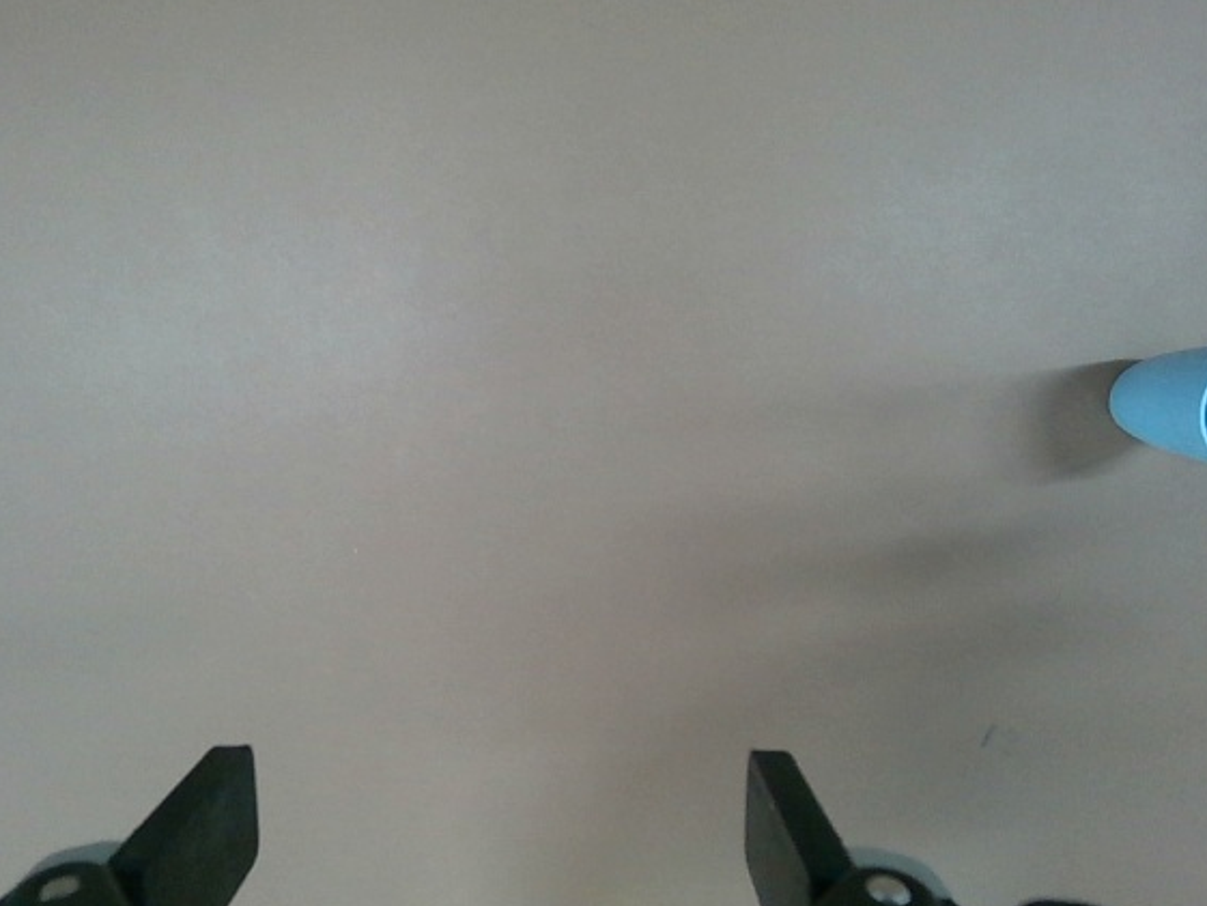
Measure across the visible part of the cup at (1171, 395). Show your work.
True size ~ 6.6 cm
Opposite edges: (1171, 354), (1171, 453)
Size in the image = 453 - 354 = 99 px
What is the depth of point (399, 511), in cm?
60.6
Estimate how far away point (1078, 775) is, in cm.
63.5
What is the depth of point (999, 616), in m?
0.615
